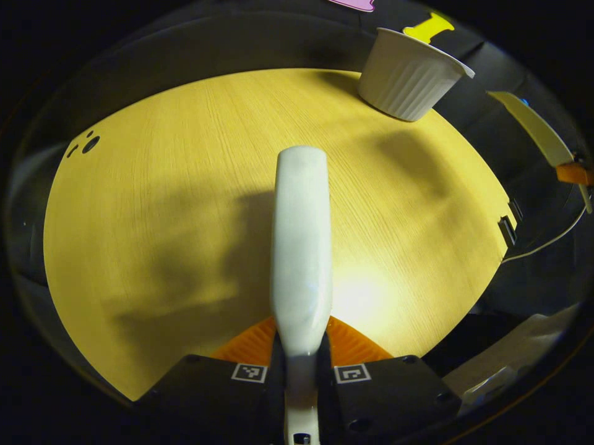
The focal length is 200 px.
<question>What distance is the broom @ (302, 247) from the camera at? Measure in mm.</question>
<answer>89</answer>
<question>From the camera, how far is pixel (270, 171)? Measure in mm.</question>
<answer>214</answer>
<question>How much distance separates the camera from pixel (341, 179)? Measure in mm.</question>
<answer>222</answer>
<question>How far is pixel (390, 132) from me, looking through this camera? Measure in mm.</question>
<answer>266</answer>
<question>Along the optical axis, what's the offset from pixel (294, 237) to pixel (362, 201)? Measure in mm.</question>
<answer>127</answer>
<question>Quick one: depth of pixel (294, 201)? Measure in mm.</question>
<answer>97</answer>
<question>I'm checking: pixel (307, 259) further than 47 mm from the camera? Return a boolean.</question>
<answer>true</answer>
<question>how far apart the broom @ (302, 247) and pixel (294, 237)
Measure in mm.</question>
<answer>6</answer>
